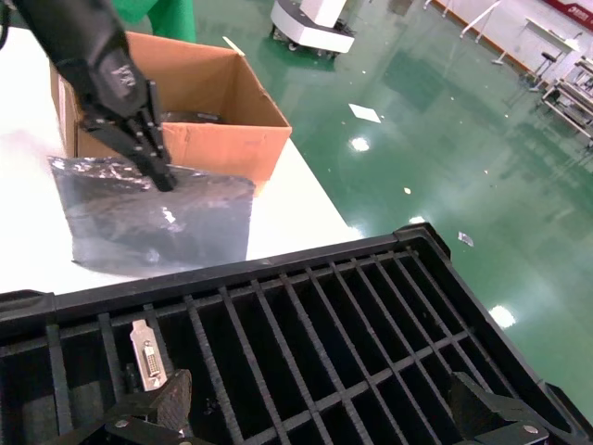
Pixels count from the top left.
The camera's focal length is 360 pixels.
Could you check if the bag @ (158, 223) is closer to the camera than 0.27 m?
no
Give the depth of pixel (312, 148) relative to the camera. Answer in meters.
The z-distance from the camera to pixel (312, 148) is 2.237 m.
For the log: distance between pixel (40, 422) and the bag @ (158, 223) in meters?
Measured point to point, pixel (40, 422) and the bag @ (158, 223) are 0.228 m apart.
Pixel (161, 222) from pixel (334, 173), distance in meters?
Pixel (161, 222) and pixel (334, 173) are 1.765 m apart.
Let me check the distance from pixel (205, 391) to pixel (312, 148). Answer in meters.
Pixel (312, 148) lies at a distance from pixel (205, 391) of about 1.989 m.
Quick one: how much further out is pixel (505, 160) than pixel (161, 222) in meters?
Pixel (505, 160) sits deeper in the scene than pixel (161, 222), by 3.019 m.
